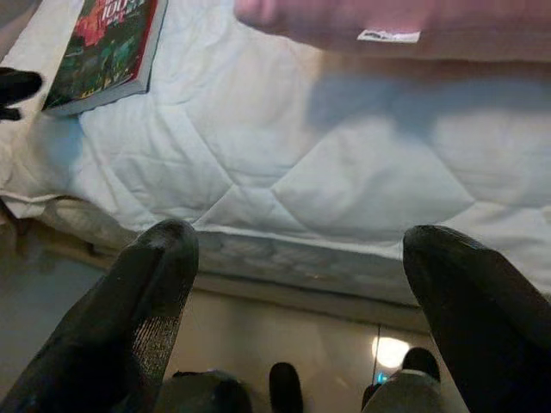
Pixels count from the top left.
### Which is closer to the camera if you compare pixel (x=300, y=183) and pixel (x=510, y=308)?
pixel (x=510, y=308)

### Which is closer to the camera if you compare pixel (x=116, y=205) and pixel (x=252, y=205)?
pixel (x=252, y=205)

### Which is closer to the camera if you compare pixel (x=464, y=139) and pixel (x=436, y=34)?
pixel (x=436, y=34)

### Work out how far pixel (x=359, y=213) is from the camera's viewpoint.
27.4 cm

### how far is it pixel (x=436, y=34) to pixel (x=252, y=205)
19.3 cm

